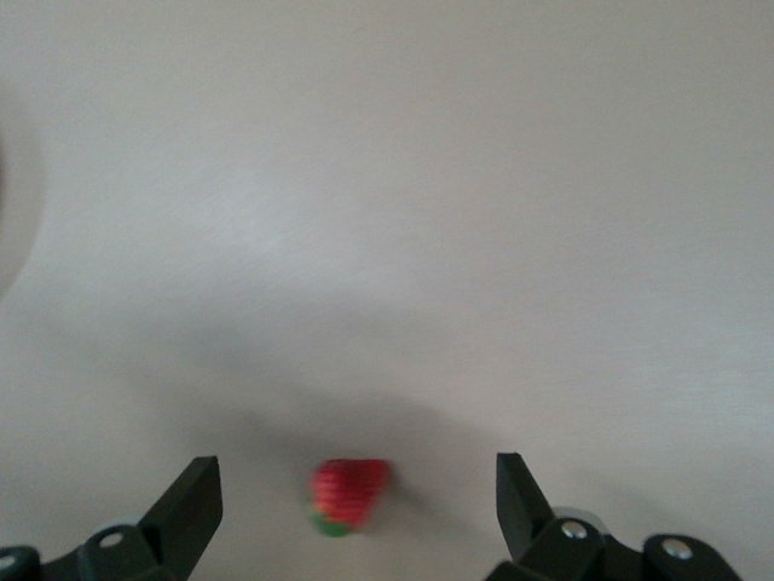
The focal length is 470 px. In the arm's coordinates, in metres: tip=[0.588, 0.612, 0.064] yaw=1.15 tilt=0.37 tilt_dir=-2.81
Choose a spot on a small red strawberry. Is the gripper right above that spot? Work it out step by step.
Small red strawberry: pixel (345, 487)
Spot straight below the gripper: (397, 438)
Offset right in the picture ≈ -0.019 m
Offset up in the picture ≈ -0.018 m
Picture right, in the arm's axes = (cos(yaw), sin(yaw)) = (cos(1.15), sin(1.15)) = (0.408, 0.913)
Picture up, in the arm's axes = (-sin(yaw), cos(yaw)) = (-0.913, 0.408)
Move = offset right * picture right + offset up * picture up = -0.019 * (0.408, 0.913) + (-0.018) * (-0.913, 0.408) = (0.009, -0.025) m
Goal = tip + move = (0.588, 0.612) + (0.009, -0.025) = (0.597, 0.587) m
Length of the move = sqrt(0.009^2 + (-0.025)^2) = 0.027 m
Lined up (within 0.02 m)? 0.027 >= 0.02, so no
